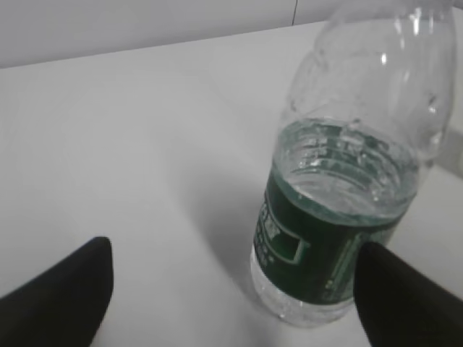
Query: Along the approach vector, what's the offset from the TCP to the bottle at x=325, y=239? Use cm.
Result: Roughly 1.3 cm.
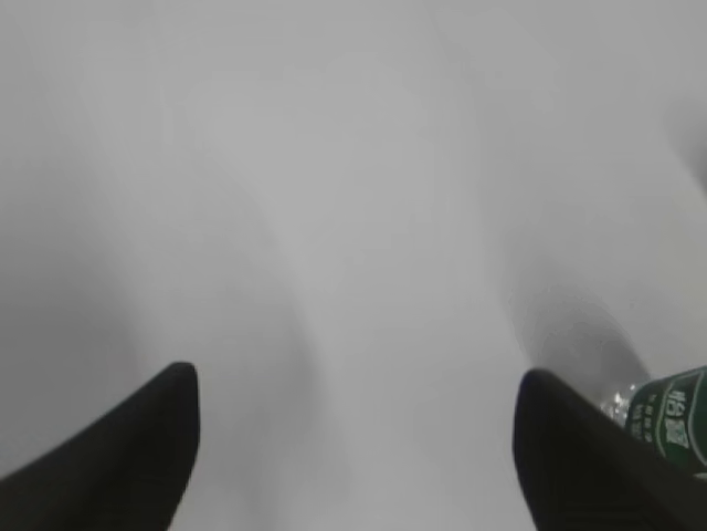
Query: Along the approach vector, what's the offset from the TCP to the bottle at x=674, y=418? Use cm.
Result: Roughly 8.4 cm.
